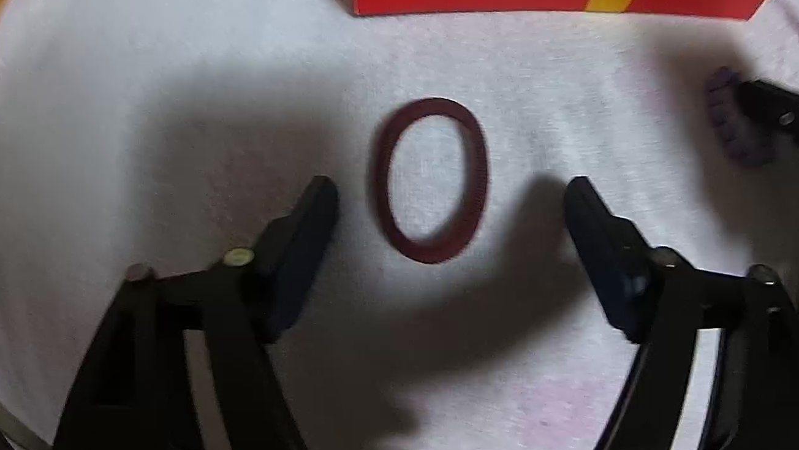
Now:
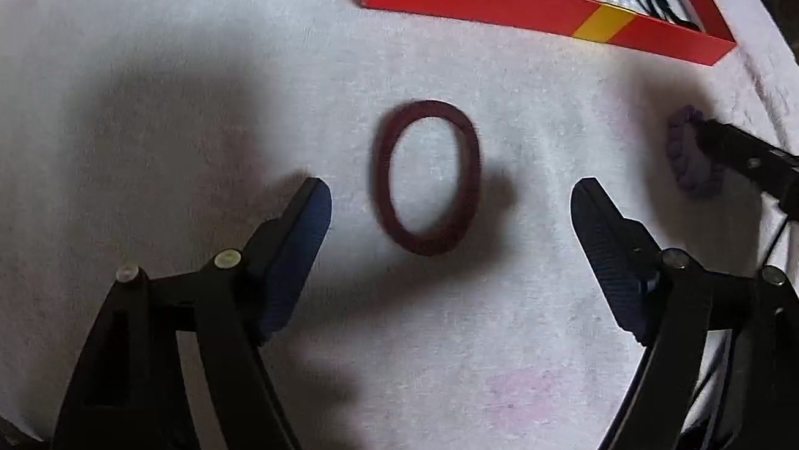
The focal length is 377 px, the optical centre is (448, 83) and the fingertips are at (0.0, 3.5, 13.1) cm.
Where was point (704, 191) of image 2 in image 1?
[756, 158]
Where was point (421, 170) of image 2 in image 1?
[424, 173]
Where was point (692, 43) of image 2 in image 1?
out of view
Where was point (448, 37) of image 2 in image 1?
[448, 31]
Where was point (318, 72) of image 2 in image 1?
[315, 87]
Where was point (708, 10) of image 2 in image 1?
out of view
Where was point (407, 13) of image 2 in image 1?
[403, 15]
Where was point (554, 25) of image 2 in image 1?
[561, 1]
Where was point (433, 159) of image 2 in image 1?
[437, 159]
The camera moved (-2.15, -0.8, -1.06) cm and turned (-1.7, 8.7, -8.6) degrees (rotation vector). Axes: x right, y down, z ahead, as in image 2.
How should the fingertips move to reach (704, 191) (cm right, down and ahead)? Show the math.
Match in image 1: (756, 158)
Lens distortion: too large to triangulate
Depth ≈ 16.9 cm
Right of the camera ≈ 14.3 cm
Down from the camera ≈ 6.0 cm
Offset = (right, down, depth) - fingertips = (14.3, 6.0, 16.9) - (0.0, 3.5, 13.1) = (14.3, 2.5, 3.8) cm
If I closed now, would that point be between the fingertips? no
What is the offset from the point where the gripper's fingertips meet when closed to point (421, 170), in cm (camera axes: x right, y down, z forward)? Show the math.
Match in image 1: (424, 173)
Lens distortion: small
Without the rotation = (424, 173) rotated by (1.7, -8.7, 8.6) degrees = (353, 154)
Shift in x = 353 - 421 = -68 px
Pixels from centre = 353 - 448 = -95 px
Depth = (focal length × move right - pixels from centre × move ahead) / shift = (377 × (-2.15) - (-95) × (-1.06)) / (-68) = (-810.55 - 100.7) / (-68) = -911.25 / (-68) = 13.4 cm
Right of the camera = (x - centre x) × depth / focal length = (421 - 448) × 13.4 / 377 = -1.0 cm
Down from the camera = (y - centre y) × depth / focal length = (170 - 83) × 13.4 / 377 = 3.1 cm
Offset = (right, down, depth) - fingertips = (-1.0, 3.1, 13.4) - (0.0, 3.5, 13.1) = (-1.0, -0.4, 0.3) cm
If I closed now, would that point be between the fingertips? yes
